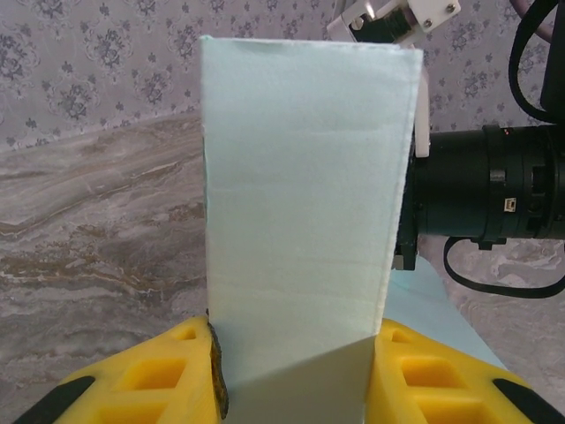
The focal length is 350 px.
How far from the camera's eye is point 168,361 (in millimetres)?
68

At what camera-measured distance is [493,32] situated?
568mm

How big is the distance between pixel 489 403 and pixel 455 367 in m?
0.010

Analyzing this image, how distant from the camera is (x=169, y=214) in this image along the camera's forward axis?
1.264 feet

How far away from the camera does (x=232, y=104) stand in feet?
0.208

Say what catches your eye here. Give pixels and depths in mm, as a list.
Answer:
- paper box (305, 203): 67 mm

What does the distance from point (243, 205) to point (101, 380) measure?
4.1 cm

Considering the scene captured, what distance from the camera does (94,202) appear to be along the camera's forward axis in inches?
14.93

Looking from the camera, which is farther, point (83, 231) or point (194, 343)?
point (83, 231)

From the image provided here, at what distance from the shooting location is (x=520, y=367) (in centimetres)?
31.0

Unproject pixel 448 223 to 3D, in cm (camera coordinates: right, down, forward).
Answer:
(8.4, 0.5, 17.9)

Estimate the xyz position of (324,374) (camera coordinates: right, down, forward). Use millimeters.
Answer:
(9, 37, 79)

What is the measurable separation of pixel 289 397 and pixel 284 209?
0.151 feet

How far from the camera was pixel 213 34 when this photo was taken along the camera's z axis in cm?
55.7

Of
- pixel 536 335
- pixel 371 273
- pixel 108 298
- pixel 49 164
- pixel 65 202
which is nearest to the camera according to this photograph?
pixel 371 273

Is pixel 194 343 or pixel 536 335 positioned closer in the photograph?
pixel 194 343

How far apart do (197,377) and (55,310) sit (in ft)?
0.930

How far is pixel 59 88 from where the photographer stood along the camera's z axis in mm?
445
